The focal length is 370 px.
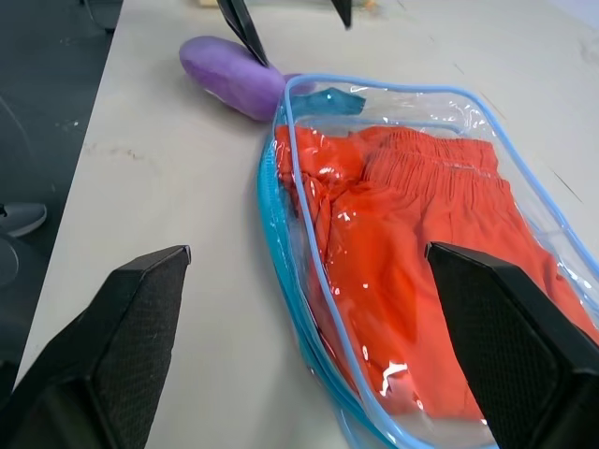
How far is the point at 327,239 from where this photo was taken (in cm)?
20.1

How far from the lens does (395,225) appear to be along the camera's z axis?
0.668 feet

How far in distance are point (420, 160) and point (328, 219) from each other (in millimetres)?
84

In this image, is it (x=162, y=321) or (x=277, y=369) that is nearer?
(x=162, y=321)

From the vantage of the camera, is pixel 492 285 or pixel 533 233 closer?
pixel 492 285

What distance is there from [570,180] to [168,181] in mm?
347

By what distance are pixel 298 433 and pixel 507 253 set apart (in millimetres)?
156

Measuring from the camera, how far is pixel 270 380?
0.566 ft

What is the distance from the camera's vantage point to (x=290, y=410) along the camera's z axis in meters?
0.166

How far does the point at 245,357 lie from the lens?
17.7 centimetres

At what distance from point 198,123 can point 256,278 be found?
0.146 meters

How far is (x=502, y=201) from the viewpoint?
244 millimetres

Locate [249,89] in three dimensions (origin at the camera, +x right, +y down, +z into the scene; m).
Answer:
(-0.031, -0.095, 0.259)

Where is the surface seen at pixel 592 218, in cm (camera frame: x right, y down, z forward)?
(24.3, -0.5, 29.5)

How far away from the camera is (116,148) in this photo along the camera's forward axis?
0.853ft

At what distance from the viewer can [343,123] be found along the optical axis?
0.943 feet

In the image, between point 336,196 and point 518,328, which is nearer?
point 518,328

